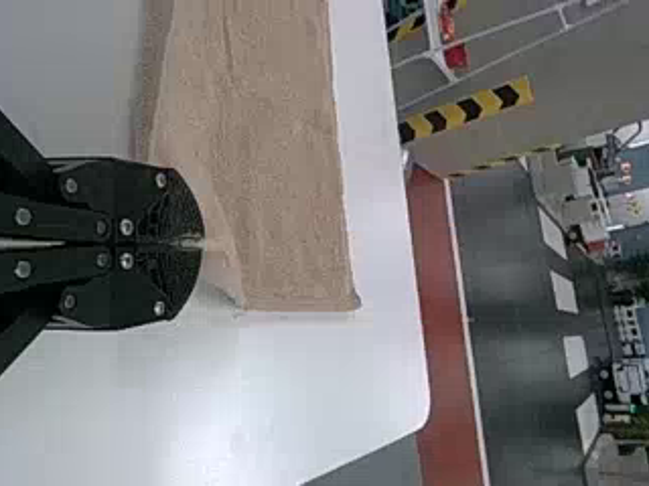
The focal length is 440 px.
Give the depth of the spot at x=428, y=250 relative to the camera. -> About 287.6 cm.
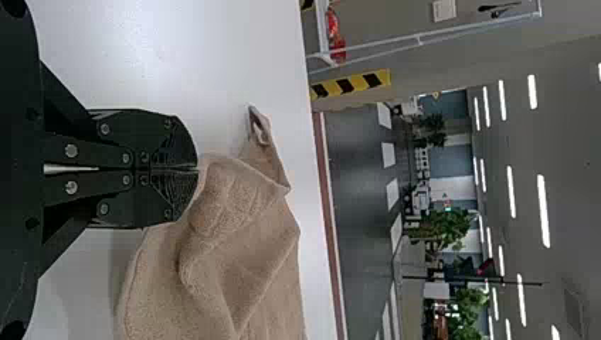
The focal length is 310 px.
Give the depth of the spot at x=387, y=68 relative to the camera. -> About 200.5 cm.
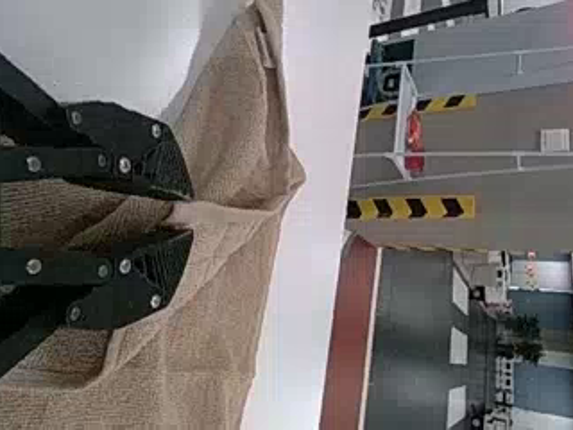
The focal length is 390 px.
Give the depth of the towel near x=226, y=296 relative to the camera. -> About 30.7 cm.
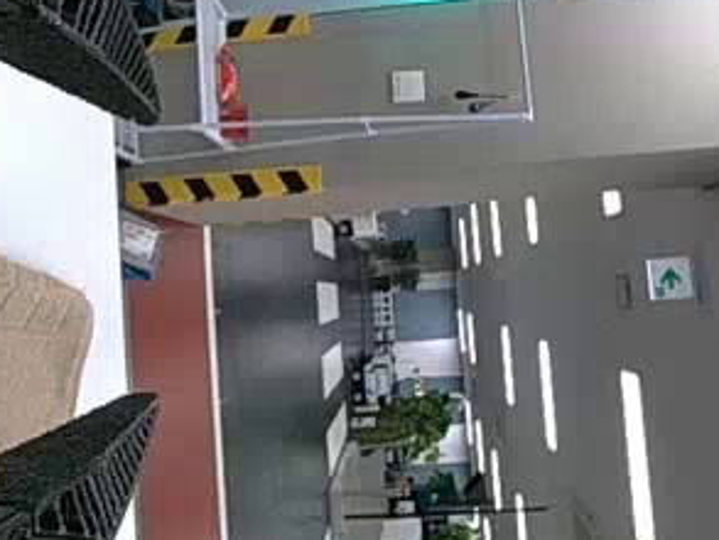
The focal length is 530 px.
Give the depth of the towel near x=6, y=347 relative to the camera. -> About 38.2 cm.
